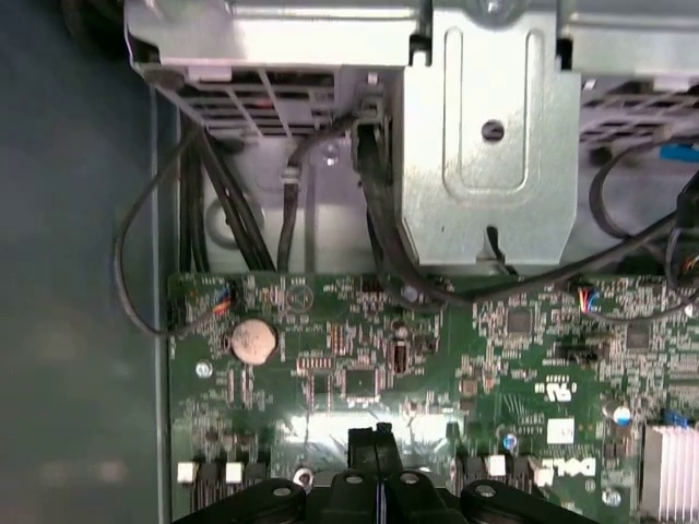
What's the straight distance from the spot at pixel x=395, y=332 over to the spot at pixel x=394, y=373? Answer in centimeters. Best guess: 2.2 centimeters.
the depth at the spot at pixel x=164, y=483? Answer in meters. Around 0.196 meters.
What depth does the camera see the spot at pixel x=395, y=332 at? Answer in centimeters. 19.3 centimeters from the camera.
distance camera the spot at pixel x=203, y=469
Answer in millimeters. It's about 185 millimeters away.
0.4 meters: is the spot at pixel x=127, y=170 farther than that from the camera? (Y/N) N
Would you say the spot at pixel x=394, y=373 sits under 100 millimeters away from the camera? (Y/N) N
